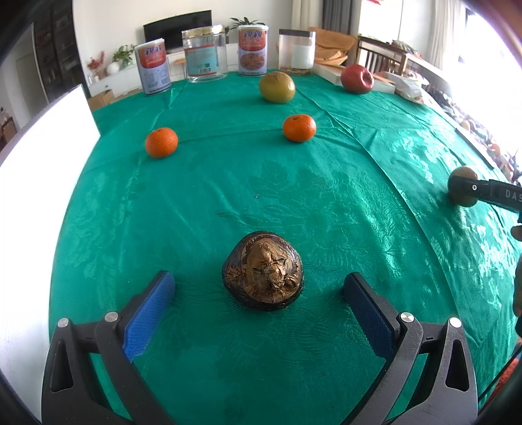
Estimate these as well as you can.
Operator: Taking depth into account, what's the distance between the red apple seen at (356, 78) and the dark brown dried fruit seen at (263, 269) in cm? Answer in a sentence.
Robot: The segment joining the red apple and the dark brown dried fruit has a length of 39.4 centimetres.
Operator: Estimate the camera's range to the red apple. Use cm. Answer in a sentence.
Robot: In this image, the depth of the red apple is roughly 28.7 centimetres.
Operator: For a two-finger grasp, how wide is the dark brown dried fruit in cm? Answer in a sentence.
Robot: Measured across, the dark brown dried fruit comes to 4.0 centimetres.
